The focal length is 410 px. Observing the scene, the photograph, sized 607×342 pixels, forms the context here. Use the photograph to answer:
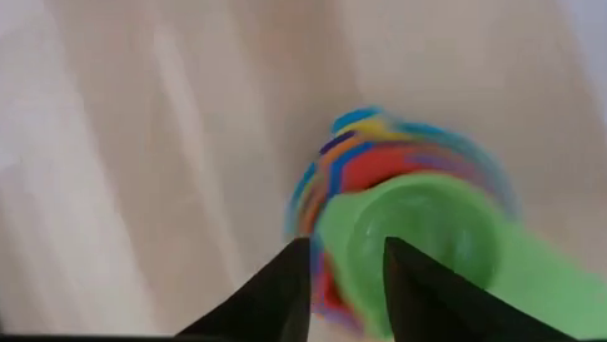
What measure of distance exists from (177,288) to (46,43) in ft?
0.471

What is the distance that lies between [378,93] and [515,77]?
0.204ft

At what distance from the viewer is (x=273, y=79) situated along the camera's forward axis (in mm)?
200

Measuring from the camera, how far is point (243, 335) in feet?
0.188

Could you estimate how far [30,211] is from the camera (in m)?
0.222

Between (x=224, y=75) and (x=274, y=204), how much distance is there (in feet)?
0.225

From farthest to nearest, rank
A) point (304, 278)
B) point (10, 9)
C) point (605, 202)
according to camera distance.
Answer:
point (10, 9)
point (605, 202)
point (304, 278)

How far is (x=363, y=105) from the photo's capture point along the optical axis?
195 mm

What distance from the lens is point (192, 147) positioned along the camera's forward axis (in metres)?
0.207

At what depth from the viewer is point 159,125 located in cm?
20.8

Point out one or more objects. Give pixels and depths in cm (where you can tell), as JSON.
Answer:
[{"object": "green measuring cup", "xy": [429, 247]}, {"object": "flat handle", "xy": [605, 316], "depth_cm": 18.8}]

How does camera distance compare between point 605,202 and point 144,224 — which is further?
point 144,224

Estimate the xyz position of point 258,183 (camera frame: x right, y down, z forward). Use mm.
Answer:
(-23, 6, 205)

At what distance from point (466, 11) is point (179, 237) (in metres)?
0.178

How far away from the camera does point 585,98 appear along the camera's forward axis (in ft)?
0.597

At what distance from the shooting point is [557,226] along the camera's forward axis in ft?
0.617

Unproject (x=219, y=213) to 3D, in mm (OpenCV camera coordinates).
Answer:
(-43, 22, 209)

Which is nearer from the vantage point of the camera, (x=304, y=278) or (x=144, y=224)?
(x=304, y=278)
